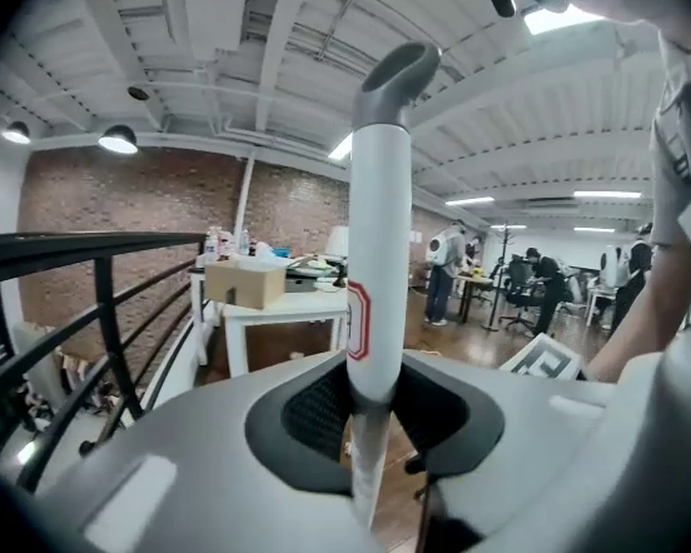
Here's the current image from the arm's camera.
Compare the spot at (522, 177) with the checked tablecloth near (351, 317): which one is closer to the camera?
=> No checked tablecloth visible.
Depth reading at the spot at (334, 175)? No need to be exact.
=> About 3.7 m.
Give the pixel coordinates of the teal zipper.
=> No teal zipper in this image.
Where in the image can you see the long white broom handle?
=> (374, 258)
